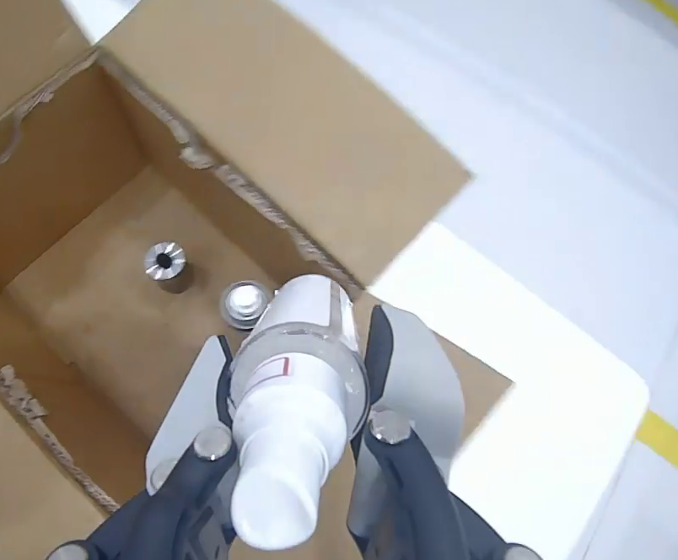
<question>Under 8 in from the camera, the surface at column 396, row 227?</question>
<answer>Nope.</answer>
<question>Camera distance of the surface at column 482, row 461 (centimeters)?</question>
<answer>It's 43.0 cm away.</answer>
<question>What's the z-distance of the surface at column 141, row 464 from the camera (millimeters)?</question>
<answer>Roughly 330 mm from the viewpoint.</answer>
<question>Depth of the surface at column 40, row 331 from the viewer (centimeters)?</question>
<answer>Maybe 40.2 cm.</answer>
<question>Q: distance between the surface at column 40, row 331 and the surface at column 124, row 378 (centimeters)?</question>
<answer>Looks like 10.3 cm.</answer>
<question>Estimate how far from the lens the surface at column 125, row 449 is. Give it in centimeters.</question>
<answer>About 33.3 cm from the camera.</answer>
